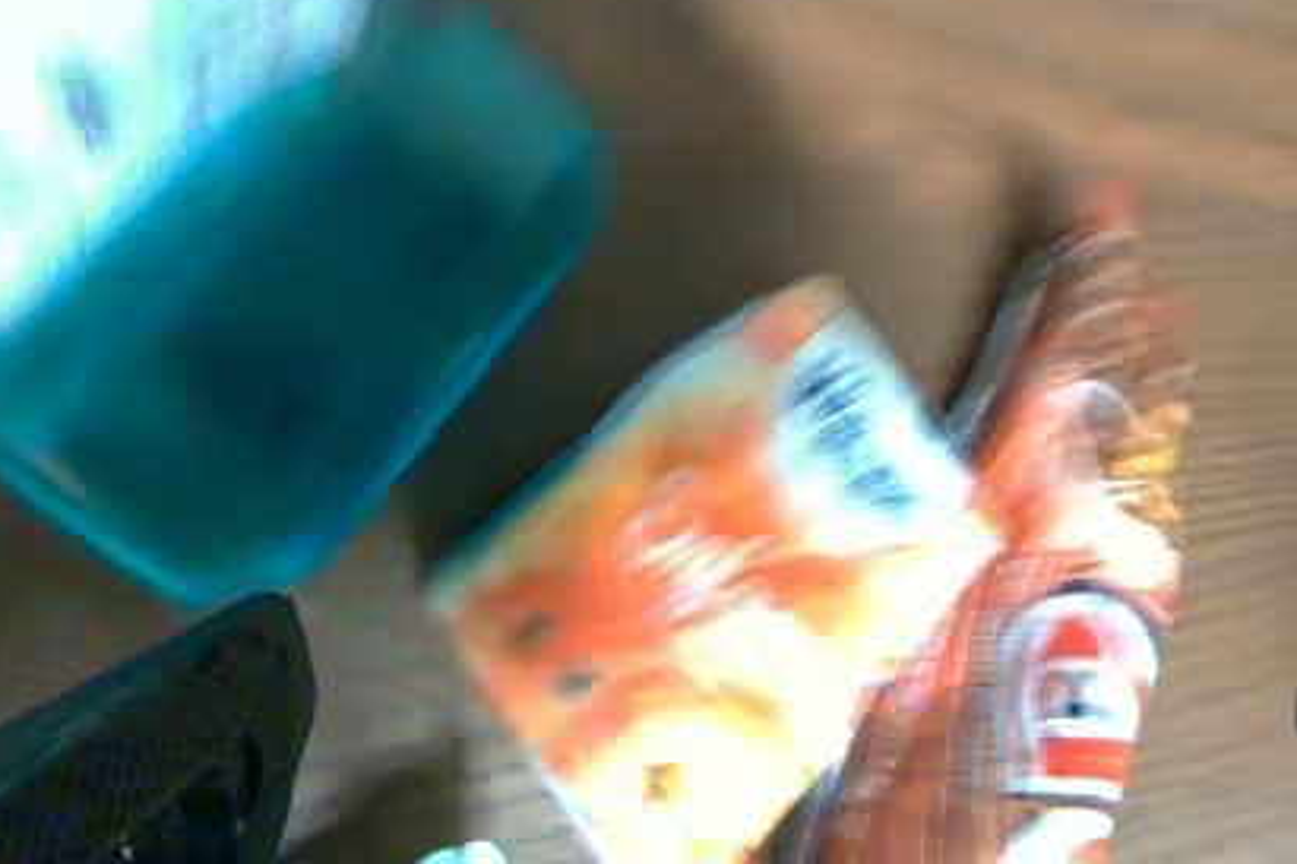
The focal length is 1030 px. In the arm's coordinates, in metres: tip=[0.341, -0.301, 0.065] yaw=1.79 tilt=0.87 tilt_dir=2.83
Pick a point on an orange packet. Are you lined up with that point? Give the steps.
Orange packet: at (735, 561)
Spot straight below the gripper: (628, 635)
Gap right in the picture ≈ 0.013 m
Gap up in the picture ≈ 0.008 m
Picture right, in the arm's axes = (cos(yaw), sin(yaw)) = (cos(1.79), sin(1.79)) = (-0.217, 0.976)
Picture up, in the arm's axes = (-sin(yaw), cos(yaw)) = (-0.976, -0.217)
Move = gap right × picture right + gap up × picture up = 0.013 × (-0.217, 0.976) + 0.008 × (-0.976, -0.217) = (-0.011, 0.011) m
Goal = tip + move = (0.341, -0.301) + (-0.011, 0.011) = (0.330, -0.290) m
Length of the move = √((-0.011)² + 0.011²) = 0.016 m
Lined up (within 0.02 m)? 0.016 < 0.02, so yes
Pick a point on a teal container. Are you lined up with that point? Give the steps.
Teal container: at (260, 327)
Spot straight below the gripper: (628, 635)
Gap right in the picture ≈ -0.046 m
Gap up in the picture ≈ 0.032 m
Picture right, in the arm's axes = (cos(yaw), sin(yaw)) = (cos(1.79), sin(1.79)) = (-0.217, 0.976)
Picture up, in the arm's axes = (-sin(yaw), cos(yaw)) = (-0.976, -0.217)
Move = gap right × picture right + gap up × picture up = -0.046 × (-0.217, 0.976) + 0.032 × (-0.976, -0.217) = (-0.021, -0.052) m
Goal = tip + move = (0.341, -0.301) + (-0.021, -0.052) = (0.320, -0.353) m
Length of the move = √((-0.021)² + (-0.052)²) = 0.056 m
Lined up (within 0.02 m)? 0.056 ≥ 0.02, so no
